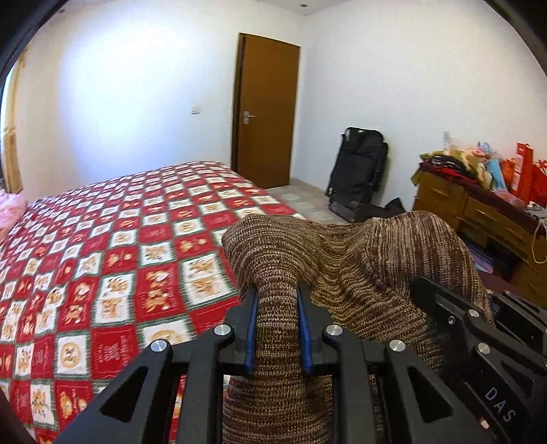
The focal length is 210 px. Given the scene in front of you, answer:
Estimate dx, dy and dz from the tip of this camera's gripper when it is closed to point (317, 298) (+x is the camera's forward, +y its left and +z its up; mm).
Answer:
(5, -28, -7)

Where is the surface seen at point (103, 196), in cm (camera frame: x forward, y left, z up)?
(77.7, 85.6, 19.7)

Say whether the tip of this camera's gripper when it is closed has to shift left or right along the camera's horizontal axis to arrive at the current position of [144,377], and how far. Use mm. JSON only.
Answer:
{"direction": "left", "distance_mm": 45}

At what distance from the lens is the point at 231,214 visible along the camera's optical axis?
0.623 metres

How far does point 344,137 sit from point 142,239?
2.090 m

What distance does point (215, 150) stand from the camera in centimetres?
222.2

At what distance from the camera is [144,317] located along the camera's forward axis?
28.2 centimetres

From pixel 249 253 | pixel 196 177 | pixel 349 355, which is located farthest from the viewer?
pixel 196 177

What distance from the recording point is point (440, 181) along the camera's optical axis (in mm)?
852

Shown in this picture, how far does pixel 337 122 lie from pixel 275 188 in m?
1.207

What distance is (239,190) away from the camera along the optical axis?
2.676ft

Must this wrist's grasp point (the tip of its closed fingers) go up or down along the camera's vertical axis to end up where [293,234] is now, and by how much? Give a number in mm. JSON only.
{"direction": "up", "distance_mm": 36}

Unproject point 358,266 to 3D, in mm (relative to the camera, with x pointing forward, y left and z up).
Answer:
(149, -62, -24)

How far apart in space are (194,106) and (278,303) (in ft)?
7.919

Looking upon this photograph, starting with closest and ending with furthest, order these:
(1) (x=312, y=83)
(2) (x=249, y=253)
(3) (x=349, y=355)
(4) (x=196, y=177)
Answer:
(3) (x=349, y=355) → (2) (x=249, y=253) → (4) (x=196, y=177) → (1) (x=312, y=83)

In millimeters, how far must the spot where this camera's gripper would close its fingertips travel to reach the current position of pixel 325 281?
40

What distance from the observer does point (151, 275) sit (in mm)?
374

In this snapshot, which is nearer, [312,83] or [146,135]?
[146,135]

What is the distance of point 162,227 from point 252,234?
1.659 ft

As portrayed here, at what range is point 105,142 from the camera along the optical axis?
1.433 metres

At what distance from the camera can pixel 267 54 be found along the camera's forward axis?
6.015ft

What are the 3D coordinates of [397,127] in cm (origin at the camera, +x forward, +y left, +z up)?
(141.7, -105.2, 93.0)

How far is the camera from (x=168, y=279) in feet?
1.221

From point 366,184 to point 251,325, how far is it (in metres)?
1.896

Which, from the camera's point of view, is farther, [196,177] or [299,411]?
[196,177]

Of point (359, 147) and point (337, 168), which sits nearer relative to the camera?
point (359, 147)

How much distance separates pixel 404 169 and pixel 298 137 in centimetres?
156.8
